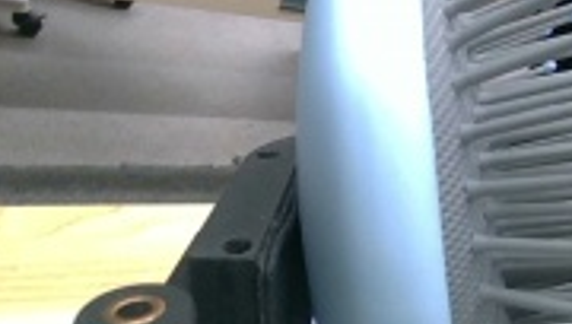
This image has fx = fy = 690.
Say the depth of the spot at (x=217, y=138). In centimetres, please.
161.5 cm
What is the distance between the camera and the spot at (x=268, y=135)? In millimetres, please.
1674 mm
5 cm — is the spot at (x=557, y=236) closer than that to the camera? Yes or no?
no
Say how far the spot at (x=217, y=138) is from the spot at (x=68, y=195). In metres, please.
0.380 m
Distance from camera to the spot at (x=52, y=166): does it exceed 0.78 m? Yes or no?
yes
